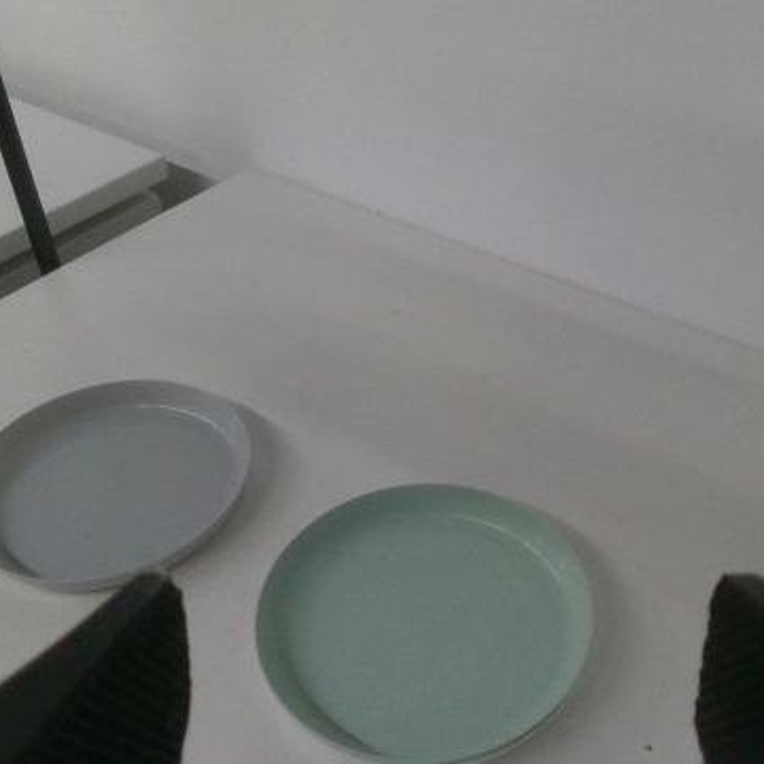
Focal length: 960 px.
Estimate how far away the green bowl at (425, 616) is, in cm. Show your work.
Real span ≈ 18.5 cm
Edge pixels: (255, 623), (595, 623)
Apparent span = 595 − 255 = 340 px
Depth = focal length × real span ÷ apparent span = 960 × 18.5 ÷ 340 = 52.2 cm
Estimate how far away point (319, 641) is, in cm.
53.0
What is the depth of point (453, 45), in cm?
74.7
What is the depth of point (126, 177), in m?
1.021
